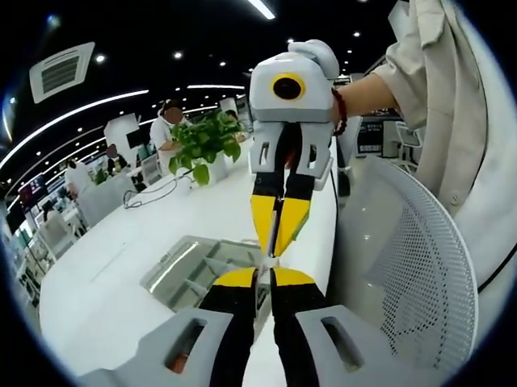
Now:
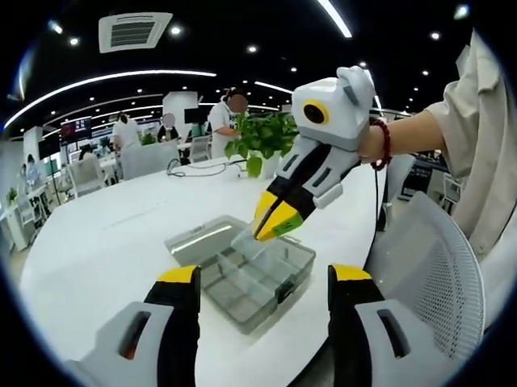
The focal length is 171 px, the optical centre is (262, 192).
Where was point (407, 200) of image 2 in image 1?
[366, 156]
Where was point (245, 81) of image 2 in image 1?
[177, 89]
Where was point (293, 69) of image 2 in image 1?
[222, 64]
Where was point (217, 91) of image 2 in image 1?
[153, 106]
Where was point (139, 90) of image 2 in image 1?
[79, 129]
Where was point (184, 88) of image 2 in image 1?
[121, 113]
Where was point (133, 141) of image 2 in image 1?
[87, 184]
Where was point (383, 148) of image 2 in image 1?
moved
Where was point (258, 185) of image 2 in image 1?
[209, 193]
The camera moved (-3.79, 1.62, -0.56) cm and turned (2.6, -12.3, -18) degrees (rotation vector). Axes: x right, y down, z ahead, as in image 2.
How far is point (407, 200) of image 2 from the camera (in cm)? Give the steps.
In image 1: (366, 156)
Lens distortion: too large to triangulate
Depth: about 216.1 cm
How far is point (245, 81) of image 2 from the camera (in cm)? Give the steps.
In image 1: (177, 89)
Lens distortion: too large to triangulate
Depth: about 467.8 cm
